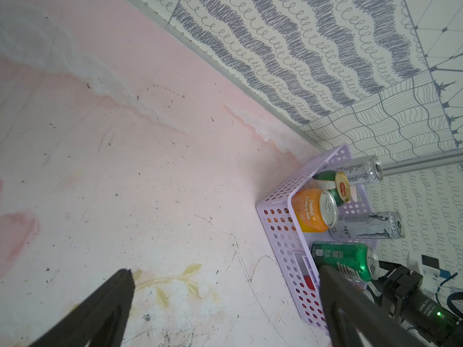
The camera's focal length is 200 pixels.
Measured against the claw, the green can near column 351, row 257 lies right.
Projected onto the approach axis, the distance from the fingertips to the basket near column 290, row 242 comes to 18.3 cm.
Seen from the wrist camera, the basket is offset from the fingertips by 11.1 cm right.
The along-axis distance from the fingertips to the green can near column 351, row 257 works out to 18.2 cm.
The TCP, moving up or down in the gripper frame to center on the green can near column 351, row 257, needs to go 20.1 cm down.
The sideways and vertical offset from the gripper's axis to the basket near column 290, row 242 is 11.1 cm right and 16.9 cm down.
